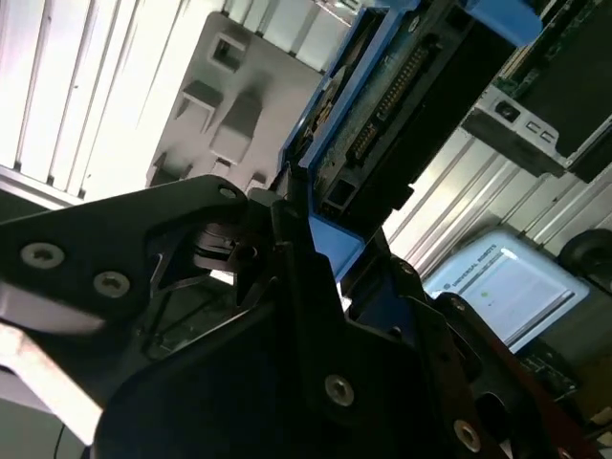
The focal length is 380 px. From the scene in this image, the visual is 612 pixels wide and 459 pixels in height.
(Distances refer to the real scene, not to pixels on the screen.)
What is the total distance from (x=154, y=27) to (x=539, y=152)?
39.1 centimetres

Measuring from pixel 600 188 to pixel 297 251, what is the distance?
0.575 metres

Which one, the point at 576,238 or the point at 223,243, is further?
the point at 576,238

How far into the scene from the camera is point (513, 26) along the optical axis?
0.096 m

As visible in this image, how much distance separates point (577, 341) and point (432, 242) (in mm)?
1775

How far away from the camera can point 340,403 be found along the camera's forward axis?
62 millimetres

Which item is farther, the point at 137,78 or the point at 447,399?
the point at 137,78

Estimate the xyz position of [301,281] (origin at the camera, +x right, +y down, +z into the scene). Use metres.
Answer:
(-0.001, 0.012, 0.083)

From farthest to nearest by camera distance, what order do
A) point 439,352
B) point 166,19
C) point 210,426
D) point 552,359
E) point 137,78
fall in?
1. point 552,359
2. point 137,78
3. point 166,19
4. point 439,352
5. point 210,426

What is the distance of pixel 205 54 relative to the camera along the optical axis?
406 millimetres

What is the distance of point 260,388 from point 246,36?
1.329 feet

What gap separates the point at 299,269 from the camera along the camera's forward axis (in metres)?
0.087

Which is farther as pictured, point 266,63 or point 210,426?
point 266,63

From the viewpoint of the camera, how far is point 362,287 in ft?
0.426

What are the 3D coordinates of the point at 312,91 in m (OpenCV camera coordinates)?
(0.009, -0.154, 0.427)

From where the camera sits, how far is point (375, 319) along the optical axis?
0.378 ft

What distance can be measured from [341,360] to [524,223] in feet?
1.811

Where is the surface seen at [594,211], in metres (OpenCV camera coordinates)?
(0.404, -0.022, 0.522)

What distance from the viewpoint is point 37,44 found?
1.326ft

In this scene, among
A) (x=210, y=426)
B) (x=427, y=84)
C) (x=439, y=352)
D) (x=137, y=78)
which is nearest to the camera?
(x=210, y=426)

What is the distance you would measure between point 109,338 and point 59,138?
492 mm

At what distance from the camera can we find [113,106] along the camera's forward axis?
0.439 metres

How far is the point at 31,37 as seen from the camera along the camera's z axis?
0.401 m
